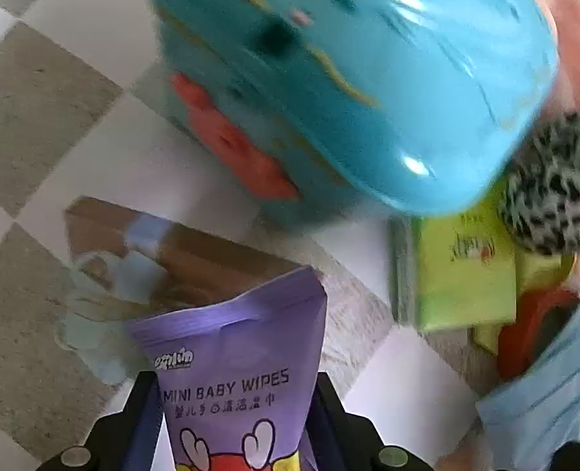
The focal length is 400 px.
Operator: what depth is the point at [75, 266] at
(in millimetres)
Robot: 119 mm
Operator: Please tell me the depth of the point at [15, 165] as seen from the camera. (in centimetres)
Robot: 11.7 cm
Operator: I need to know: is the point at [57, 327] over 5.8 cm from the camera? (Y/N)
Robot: Y
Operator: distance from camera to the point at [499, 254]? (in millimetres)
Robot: 136 mm
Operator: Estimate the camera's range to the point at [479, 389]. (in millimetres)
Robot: 157 mm
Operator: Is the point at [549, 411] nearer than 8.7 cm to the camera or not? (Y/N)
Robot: N
